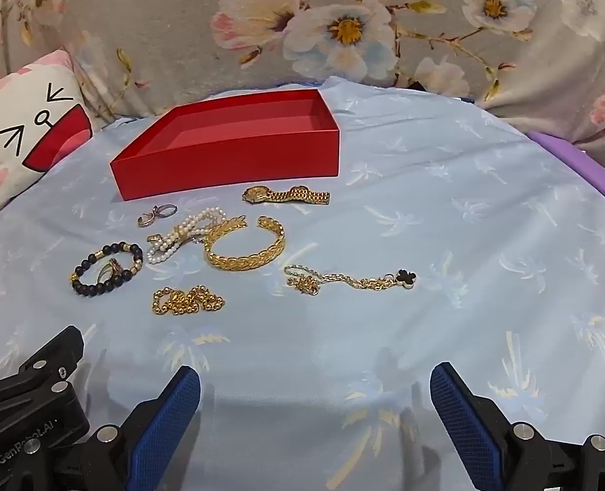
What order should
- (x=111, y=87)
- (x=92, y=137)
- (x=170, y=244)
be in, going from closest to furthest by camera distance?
(x=170, y=244) < (x=92, y=137) < (x=111, y=87)

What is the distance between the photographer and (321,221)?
0.796 ft

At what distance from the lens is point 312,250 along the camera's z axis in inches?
8.48

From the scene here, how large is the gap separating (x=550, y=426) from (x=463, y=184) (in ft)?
0.85

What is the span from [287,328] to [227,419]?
0.06 metres

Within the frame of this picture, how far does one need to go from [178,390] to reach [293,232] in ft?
0.52

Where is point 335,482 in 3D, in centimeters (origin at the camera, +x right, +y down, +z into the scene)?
(1.3, 9.6, 9.6)

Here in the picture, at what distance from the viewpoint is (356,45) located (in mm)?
518

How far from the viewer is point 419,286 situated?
18.1 cm

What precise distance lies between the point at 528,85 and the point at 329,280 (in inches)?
25.66

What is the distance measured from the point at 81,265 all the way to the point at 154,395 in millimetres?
153

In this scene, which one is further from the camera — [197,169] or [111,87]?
[111,87]

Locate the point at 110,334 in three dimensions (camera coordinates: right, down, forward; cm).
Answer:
(-12.3, 5.2, 16.1)

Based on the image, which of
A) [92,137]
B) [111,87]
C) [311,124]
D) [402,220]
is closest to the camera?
[402,220]

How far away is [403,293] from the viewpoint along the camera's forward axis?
177mm

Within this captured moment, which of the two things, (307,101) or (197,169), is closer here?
(197,169)

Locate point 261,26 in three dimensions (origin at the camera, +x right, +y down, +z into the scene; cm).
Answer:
(-8.5, -44.3, 49.5)

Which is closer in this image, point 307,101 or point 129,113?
point 307,101

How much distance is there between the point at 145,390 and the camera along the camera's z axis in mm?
131

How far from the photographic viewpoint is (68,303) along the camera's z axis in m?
0.18

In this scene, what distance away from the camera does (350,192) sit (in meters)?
0.28

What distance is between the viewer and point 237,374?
141 mm

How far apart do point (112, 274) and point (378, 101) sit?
1.571 ft
